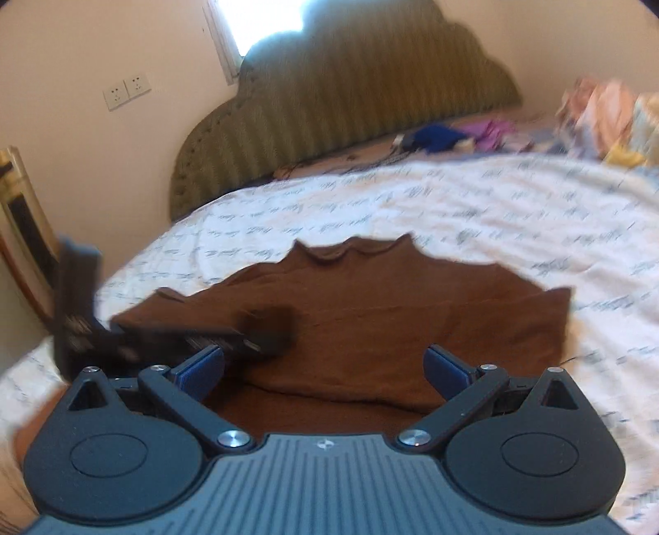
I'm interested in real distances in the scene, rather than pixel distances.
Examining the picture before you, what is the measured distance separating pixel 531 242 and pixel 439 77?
1337 mm

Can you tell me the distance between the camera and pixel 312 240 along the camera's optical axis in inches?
18.04

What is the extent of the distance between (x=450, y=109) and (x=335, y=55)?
2.217ft

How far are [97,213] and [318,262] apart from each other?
96.8 cm

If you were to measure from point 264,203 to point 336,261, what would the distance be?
12.23 inches

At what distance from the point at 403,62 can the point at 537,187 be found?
108.4 centimetres

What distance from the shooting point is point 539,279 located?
0.865ft

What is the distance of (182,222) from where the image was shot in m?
0.752

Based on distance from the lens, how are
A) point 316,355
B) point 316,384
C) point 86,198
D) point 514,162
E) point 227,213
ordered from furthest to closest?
1. point 86,198
2. point 227,213
3. point 514,162
4. point 316,355
5. point 316,384

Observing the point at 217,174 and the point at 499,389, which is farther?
the point at 217,174

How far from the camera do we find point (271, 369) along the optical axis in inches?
10.22

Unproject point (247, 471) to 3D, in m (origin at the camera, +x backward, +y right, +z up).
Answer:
(-0.046, -0.014, -0.035)

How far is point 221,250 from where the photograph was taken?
49.8cm

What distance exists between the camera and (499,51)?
1345mm

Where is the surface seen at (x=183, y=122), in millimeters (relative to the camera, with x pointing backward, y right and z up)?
(-913, -506, 548)

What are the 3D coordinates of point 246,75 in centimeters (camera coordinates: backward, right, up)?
(-91.4, -28.8, 72.3)

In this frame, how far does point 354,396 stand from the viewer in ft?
0.727

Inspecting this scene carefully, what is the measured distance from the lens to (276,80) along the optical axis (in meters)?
0.954

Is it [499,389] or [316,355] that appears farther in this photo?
[316,355]

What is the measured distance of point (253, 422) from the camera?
8.77 inches

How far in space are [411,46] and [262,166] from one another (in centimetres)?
91.2

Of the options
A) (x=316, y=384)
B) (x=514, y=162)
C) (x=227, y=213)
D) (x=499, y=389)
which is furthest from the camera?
(x=227, y=213)

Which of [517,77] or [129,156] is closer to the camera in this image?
[129,156]
